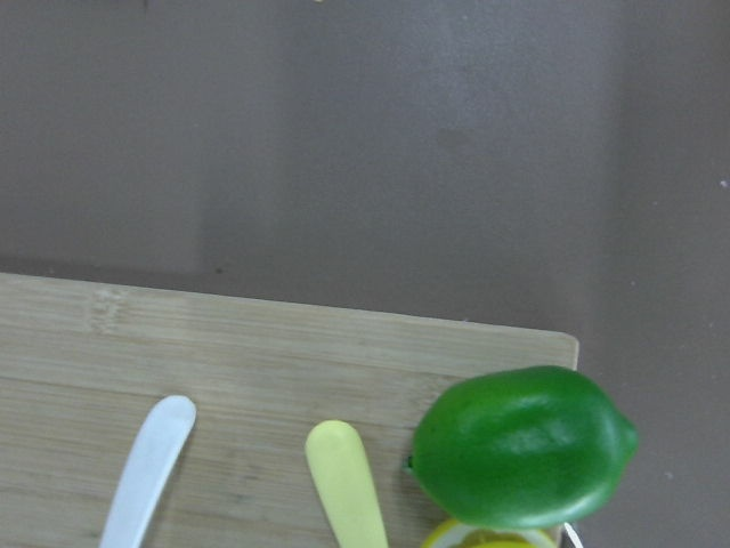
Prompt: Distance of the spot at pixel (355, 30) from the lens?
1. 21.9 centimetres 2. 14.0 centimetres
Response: 1.

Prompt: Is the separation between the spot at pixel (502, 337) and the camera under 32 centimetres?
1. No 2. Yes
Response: 2.

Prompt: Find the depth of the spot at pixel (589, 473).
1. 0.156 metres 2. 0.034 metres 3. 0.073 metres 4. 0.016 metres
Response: 1.

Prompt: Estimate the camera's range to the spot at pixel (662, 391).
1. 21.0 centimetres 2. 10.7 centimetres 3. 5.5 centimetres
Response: 1.

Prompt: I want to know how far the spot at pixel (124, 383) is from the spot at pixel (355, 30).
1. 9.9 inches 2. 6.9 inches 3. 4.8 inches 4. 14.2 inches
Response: 2.

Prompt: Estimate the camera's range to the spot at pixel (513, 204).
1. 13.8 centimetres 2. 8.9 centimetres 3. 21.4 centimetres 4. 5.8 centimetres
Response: 3.

